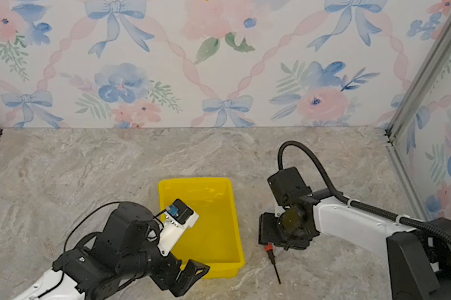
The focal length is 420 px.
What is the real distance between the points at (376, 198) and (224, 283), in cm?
47.2
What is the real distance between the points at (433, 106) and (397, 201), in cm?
26.8
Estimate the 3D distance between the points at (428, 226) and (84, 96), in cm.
89.9
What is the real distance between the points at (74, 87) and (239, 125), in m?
0.49
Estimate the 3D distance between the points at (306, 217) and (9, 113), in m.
0.89
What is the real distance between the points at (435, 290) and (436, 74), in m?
0.77
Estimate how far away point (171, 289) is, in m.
0.71
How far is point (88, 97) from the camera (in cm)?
117.2
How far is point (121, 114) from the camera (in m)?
1.22
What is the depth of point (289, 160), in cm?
115.7
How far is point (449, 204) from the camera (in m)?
1.03
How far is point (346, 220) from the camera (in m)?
0.64
